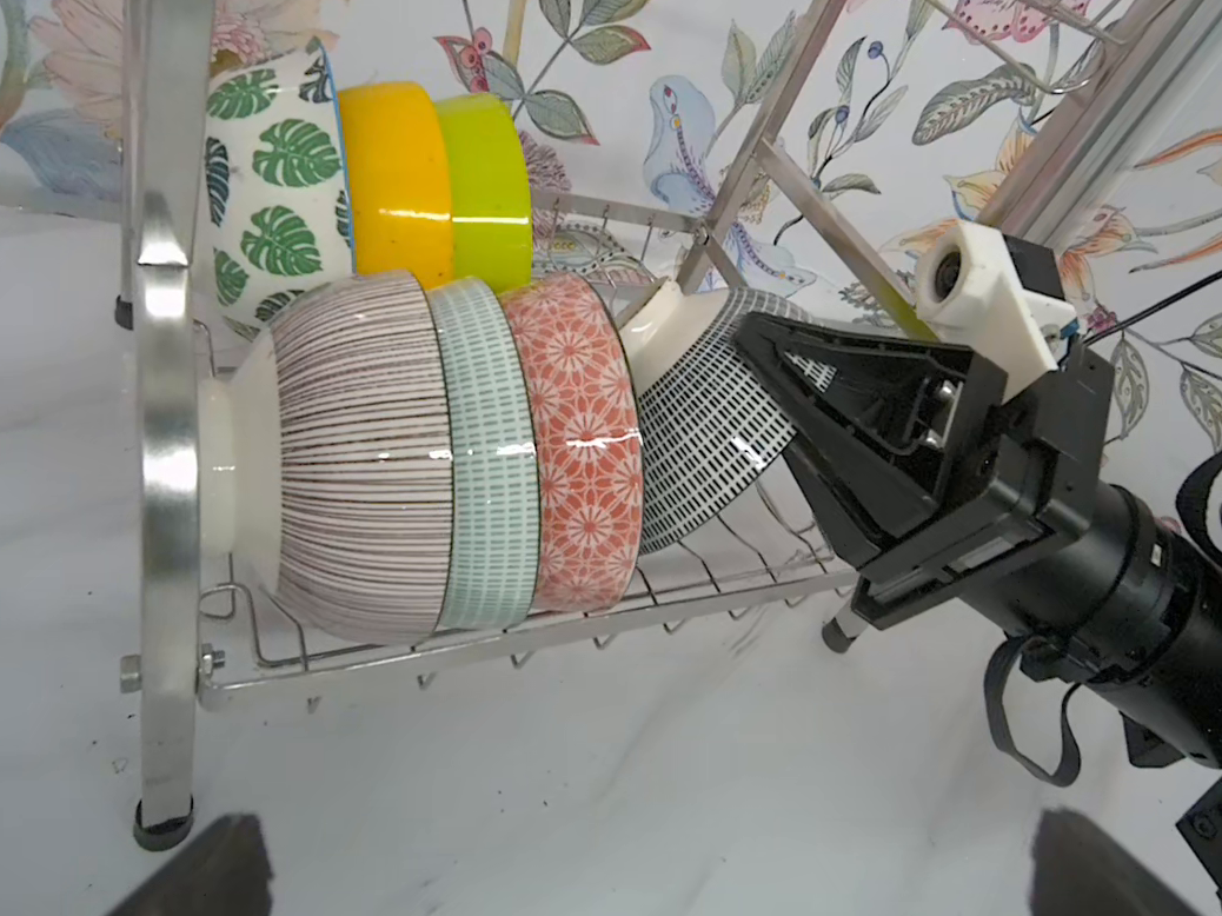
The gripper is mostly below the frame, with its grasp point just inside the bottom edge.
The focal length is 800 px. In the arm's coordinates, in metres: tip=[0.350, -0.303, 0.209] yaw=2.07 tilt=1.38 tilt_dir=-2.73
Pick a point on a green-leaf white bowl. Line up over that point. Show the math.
Green-leaf white bowl: pixel (274, 218)
Spot straight below the gripper: below the image
Gap right in the image: about -0.104 m
Gap up in the image: about 0.210 m
Image right, in the arm's axes = (cos(yaw), sin(yaw)) = (cos(2.07), sin(2.07)) = (-0.479, 0.878)
Image up, in the arm's axes = (-sin(yaw), cos(yaw)) = (-0.878, -0.479)
Move = gap right * image right + gap up * image up = -0.104 * (-0.479, 0.878) + 0.210 * (-0.878, -0.479) = (-0.135, -0.192) m
Target = tip + move = (0.350, -0.303) + (-0.135, -0.192) = (0.215, -0.495) m
Distance to move = sqrt((-0.135)^2 + (-0.192)^2) = 0.235 m
Lined up to begin with (within 0.02 m)? 0.235 >= 0.02, so no
